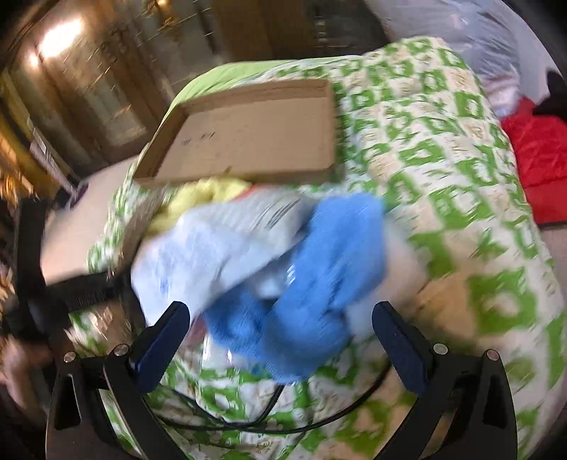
What is the distance between the camera and the blue cloth @ (330,262)?
1: 24cm 2: 13cm 3: 7cm 4: 45cm
Answer: 2
What is the distance between the camera and the white packet @ (220,241)?
1: 9cm 2: 16cm
Answer: 2
What is the distance between the camera and the shallow empty cardboard tray @ (248,142)?
1: 30cm 2: 14cm
Answer: 1
What is the distance between the camera and point (260,151)?
1: 15cm 2: 28cm
Answer: 2
